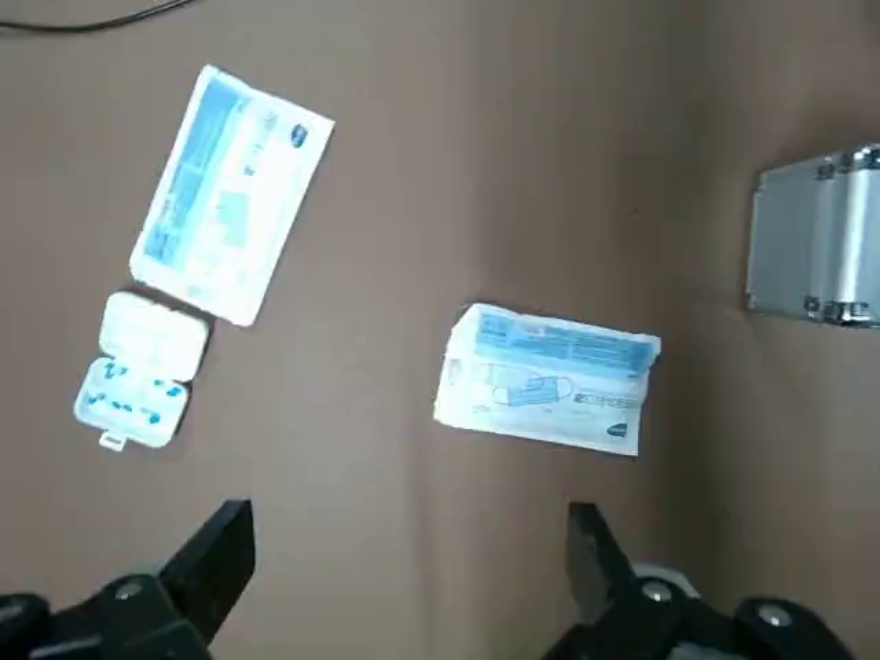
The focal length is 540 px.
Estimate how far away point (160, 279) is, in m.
0.587
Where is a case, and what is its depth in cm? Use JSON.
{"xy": [814, 257], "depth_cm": 50.3}
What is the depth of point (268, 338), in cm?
60.9
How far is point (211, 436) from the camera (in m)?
0.622
